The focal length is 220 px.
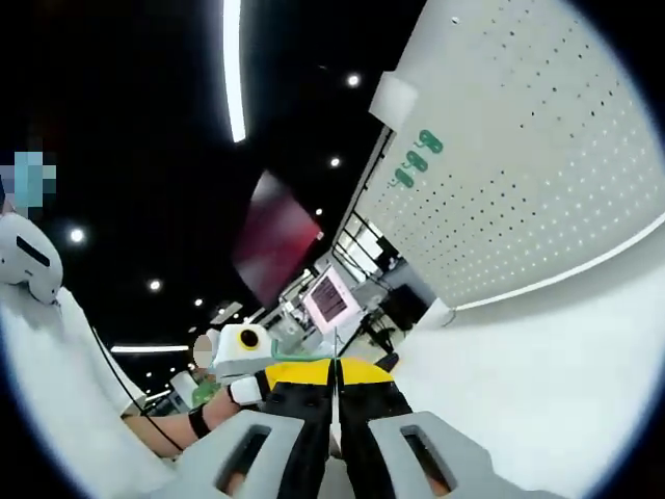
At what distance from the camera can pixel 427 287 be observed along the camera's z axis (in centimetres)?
232.0

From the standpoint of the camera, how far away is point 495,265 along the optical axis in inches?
12.96

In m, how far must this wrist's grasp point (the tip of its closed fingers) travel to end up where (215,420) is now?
0.222

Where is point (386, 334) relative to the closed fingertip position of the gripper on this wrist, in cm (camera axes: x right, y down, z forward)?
(74.8, 110.7, 300.7)

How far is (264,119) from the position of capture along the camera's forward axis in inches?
83.78

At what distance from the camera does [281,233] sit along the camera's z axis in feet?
2.692

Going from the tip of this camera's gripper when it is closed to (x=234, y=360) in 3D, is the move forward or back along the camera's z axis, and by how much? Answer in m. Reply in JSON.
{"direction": "forward", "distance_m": 0.073}

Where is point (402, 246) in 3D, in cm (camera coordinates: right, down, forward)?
(16.5, -2.6, 52.5)

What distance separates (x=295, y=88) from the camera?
79.16 inches

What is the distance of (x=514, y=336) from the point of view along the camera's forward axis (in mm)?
241

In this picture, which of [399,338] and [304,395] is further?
[399,338]

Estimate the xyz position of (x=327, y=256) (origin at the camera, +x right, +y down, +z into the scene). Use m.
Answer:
(-0.258, -0.042, 7.065)

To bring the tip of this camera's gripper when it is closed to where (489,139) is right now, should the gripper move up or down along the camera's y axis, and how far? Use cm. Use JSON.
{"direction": "up", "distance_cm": 21.6}

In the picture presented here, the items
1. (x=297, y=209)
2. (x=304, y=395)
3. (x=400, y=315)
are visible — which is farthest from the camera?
(x=400, y=315)

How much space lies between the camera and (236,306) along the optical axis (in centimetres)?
509.6

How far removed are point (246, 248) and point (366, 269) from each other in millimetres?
5283

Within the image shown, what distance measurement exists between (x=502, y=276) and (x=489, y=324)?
95 mm

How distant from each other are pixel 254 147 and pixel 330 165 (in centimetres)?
162.3

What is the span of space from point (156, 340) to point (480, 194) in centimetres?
570.0

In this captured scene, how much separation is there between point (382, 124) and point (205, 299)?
4.921 m

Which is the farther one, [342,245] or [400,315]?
[342,245]

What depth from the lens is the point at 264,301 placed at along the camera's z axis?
104.3cm

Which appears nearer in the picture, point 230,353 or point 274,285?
point 230,353

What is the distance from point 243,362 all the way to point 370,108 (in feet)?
10.717

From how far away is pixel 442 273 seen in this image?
1.535 feet

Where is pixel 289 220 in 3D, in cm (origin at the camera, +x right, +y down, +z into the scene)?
(-16.7, -13.2, 77.3)

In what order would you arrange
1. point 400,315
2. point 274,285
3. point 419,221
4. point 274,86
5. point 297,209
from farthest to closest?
point 400,315 > point 274,86 > point 274,285 > point 297,209 > point 419,221
